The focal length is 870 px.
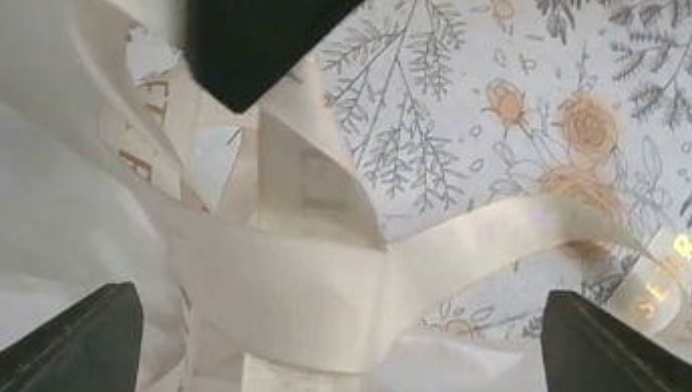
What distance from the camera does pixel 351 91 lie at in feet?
1.125

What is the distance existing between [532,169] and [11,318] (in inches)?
8.68

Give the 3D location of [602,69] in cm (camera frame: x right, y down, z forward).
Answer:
(11.5, -5.7, 38.5)

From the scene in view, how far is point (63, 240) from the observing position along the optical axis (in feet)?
0.738

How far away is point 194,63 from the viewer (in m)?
0.141

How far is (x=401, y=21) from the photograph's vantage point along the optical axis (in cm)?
36.3

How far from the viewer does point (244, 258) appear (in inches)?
6.61

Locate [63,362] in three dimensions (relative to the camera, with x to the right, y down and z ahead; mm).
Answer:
(-36, 21, 109)

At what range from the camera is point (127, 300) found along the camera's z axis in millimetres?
140

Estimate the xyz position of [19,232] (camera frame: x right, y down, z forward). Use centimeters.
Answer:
(-8.3, 0.9, 21.9)

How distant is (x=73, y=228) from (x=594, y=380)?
6.01 inches

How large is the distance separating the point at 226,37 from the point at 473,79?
0.237 meters

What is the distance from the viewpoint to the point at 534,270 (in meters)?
0.336

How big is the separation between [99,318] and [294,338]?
5.0cm

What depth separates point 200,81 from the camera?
142 millimetres

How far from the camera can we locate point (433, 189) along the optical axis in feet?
1.104

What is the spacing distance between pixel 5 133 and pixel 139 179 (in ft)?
0.118
